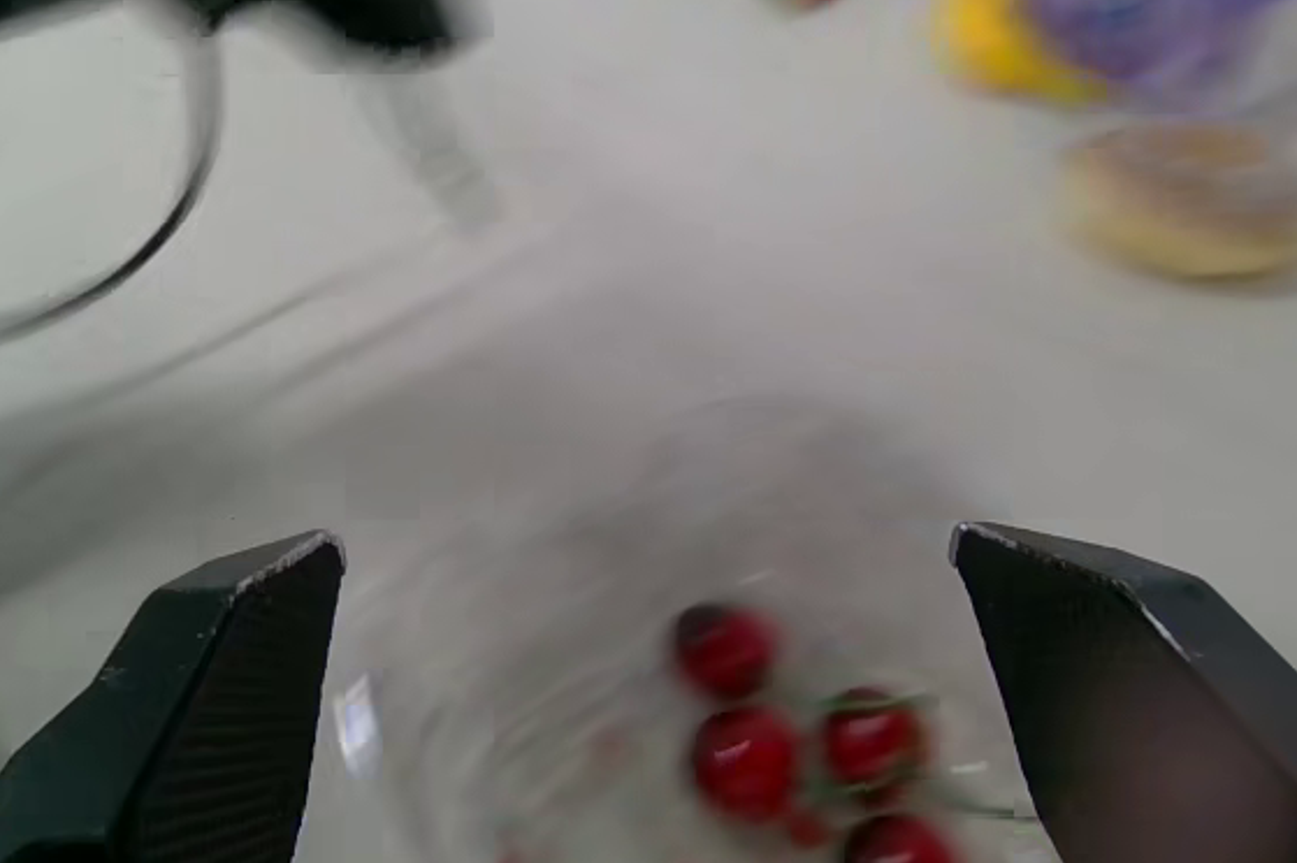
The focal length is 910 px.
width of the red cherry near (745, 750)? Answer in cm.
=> Somewhere near 2.6 centimeters.
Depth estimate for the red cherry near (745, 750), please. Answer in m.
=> Estimated at 0.234 meters.
